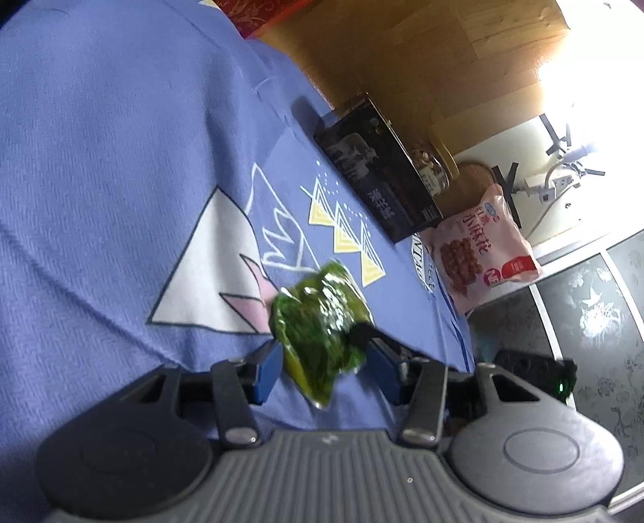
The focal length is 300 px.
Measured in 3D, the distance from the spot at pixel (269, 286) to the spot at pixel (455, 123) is 54.2 centimeters.
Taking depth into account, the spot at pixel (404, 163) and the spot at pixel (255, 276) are 27.9 centimeters apart.
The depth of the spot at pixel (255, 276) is 16.8 centimeters.
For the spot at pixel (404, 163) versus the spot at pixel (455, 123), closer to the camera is the spot at pixel (404, 163).
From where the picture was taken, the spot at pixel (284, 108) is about 29.0 centimeters away.
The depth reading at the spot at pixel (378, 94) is 48.2 centimeters.
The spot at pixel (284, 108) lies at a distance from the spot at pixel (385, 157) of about 14.2 centimeters.
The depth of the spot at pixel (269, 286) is 17.6 centimeters.
